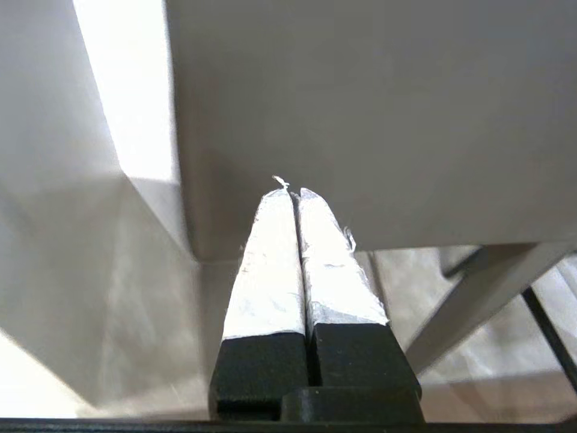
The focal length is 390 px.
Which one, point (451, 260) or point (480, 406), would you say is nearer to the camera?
point (480, 406)

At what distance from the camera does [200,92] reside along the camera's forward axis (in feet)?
0.624

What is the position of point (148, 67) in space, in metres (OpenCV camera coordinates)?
(-0.301, -0.319, 0.813)

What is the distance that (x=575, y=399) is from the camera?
0.861 m

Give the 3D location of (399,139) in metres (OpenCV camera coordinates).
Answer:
(0.065, -0.045, 0.238)

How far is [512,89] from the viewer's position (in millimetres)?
223

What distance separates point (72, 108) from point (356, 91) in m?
0.633

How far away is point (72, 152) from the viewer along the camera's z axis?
0.660 m

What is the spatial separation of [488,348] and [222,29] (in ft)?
3.112

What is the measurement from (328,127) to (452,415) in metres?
0.797

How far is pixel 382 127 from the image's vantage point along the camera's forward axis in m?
0.228

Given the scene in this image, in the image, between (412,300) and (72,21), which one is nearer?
(72,21)

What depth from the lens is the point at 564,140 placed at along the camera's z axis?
0.265 metres

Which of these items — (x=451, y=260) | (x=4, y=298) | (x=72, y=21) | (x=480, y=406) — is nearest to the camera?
(x=4, y=298)

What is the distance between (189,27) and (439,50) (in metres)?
0.119

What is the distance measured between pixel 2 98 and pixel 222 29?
0.392 metres

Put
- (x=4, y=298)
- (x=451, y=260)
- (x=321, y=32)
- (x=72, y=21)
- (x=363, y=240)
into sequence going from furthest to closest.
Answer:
1. (x=451, y=260)
2. (x=72, y=21)
3. (x=4, y=298)
4. (x=363, y=240)
5. (x=321, y=32)

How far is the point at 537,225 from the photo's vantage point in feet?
1.143

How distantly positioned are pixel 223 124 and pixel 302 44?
5.8cm

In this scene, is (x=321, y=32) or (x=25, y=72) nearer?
(x=321, y=32)

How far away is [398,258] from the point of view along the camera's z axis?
40.29 inches

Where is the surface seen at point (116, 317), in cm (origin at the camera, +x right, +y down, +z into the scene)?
(-37.0, 21.6, 80.7)

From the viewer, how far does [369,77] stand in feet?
0.654
